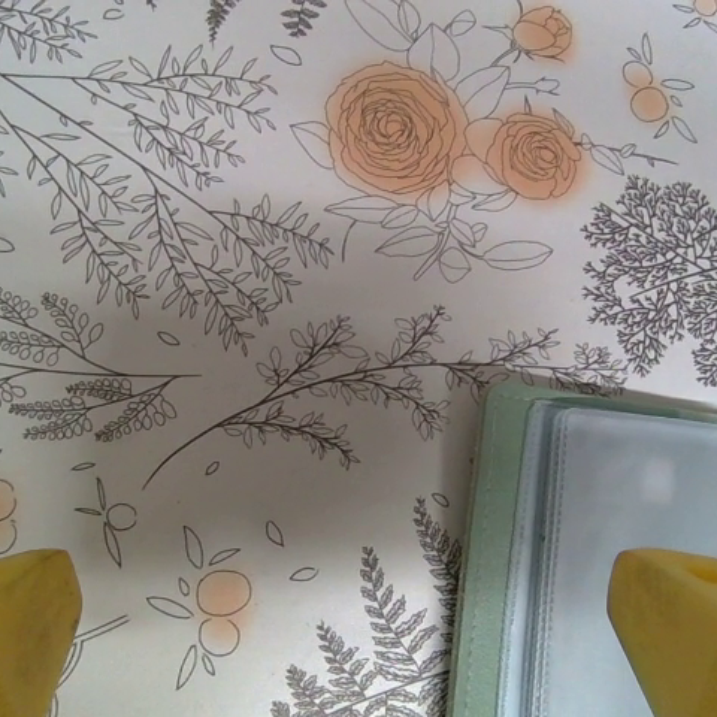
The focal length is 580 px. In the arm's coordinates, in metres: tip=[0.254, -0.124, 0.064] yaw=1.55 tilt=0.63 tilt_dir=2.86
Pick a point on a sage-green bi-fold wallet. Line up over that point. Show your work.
Sage-green bi-fold wallet: at (586, 478)
Where the gripper would land: (326, 530)
Offset right in the image ≈ 0.064 m
Offset up in the image ≈ 0.011 m
Image right, in the arm's axes = (cos(yaw), sin(yaw)) = (cos(1.55), sin(1.55)) = (0.021, 1.000)
Image up, in the arm's axes = (-sin(yaw), cos(yaw)) = (-1.000, 0.021)
Move = offset right · image right + offset up · image up = 0.064 · (0.021, 1.000) + 0.011 · (-1.000, 0.021) = (-0.010, 0.064) m
Target = tip + move = (0.254, -0.124) + (-0.010, 0.064) = (0.244, -0.060) m
Distance to move = √((-0.010)² + 0.064²) = 0.065 m
Lined up to begin with (within 0.02 m)? 0.065 ≥ 0.02, so no
